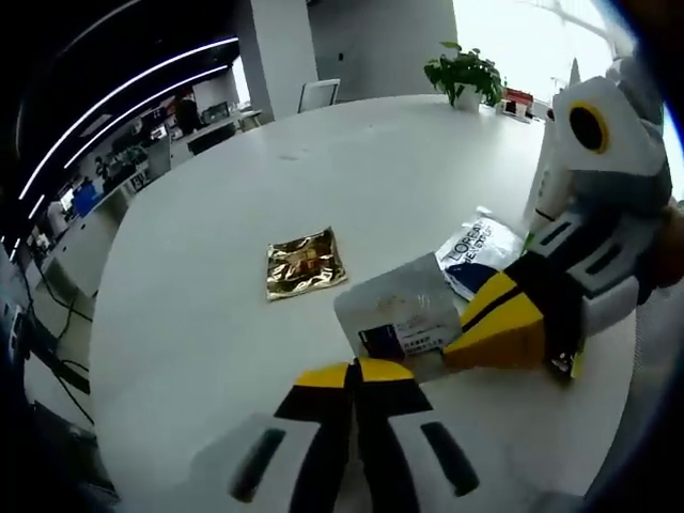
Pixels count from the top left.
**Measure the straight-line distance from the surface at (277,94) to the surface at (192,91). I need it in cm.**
Approx. 320.1cm.

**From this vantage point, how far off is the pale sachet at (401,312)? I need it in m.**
Approx. 0.092m.

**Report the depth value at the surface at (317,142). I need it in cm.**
Approx. 43.5cm.

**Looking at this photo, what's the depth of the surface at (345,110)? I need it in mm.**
Approx. 744mm.

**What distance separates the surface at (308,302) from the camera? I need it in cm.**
Approx. 15.9cm.

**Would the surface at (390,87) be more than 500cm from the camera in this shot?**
No.

